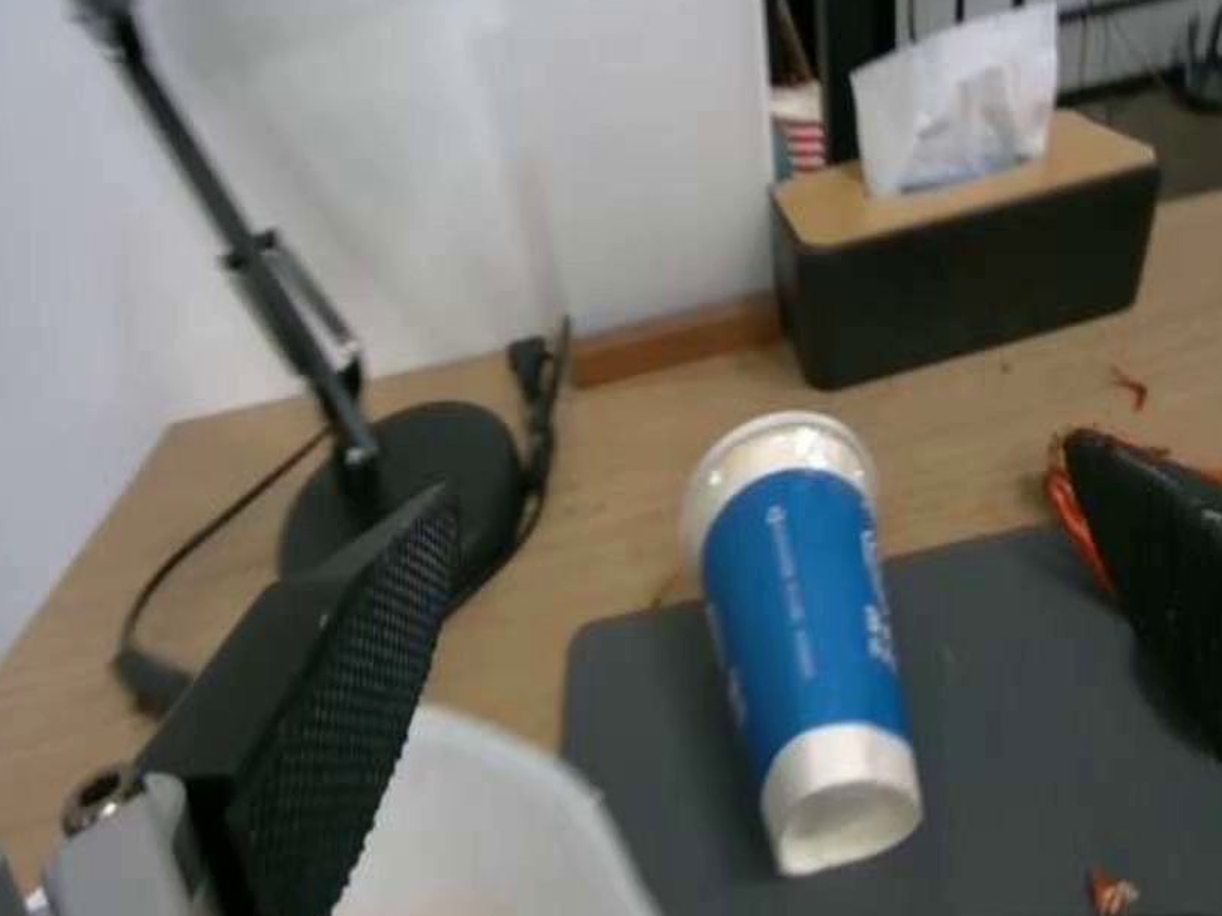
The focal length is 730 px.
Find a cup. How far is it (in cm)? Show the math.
Location: (804, 634)
Edge pixels: (716, 655), (891, 628)
Size in the image = sqrt((891 - 716)^2 + (655 - 628)^2) = 177 px
True size ≈ 6.8 cm
Depth = focal length * true size / size in the image = 730 * 6.8 / 177 = 28.0 cm
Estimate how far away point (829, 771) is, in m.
0.241
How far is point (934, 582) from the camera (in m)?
0.362
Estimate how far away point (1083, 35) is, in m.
2.430
